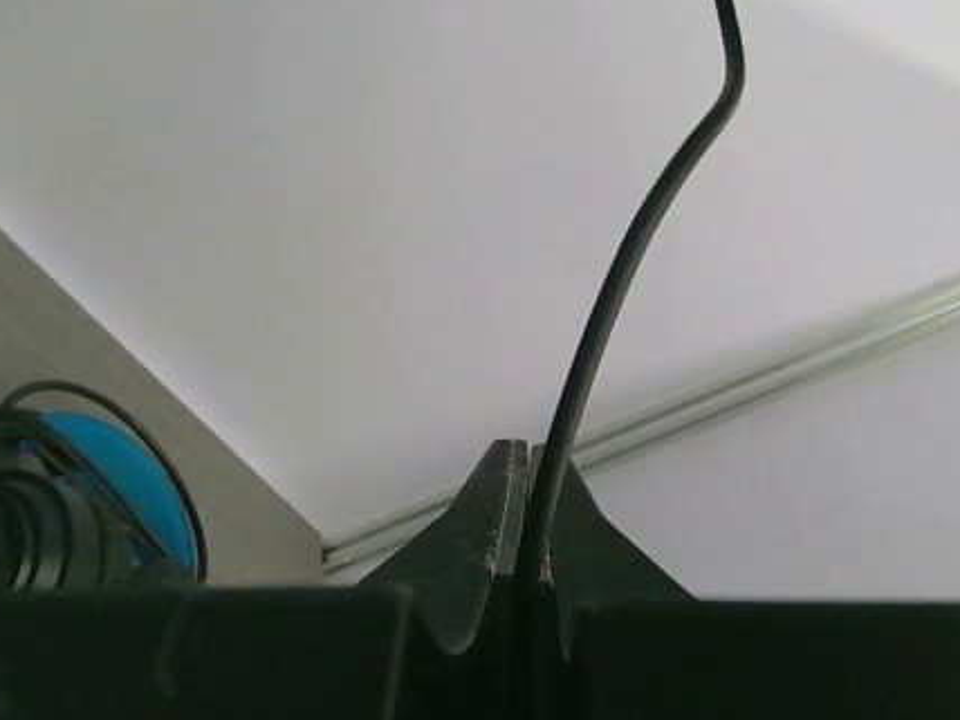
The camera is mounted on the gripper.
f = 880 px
### For the headphones at column 28, row 501, what's the left/right correction for the gripper, in millimetres?
left 234

### How far ahead of the fingertips is the headphones at column 28, row 501, measured along the gripper's pointing direction, in millimetres? Number only.
120

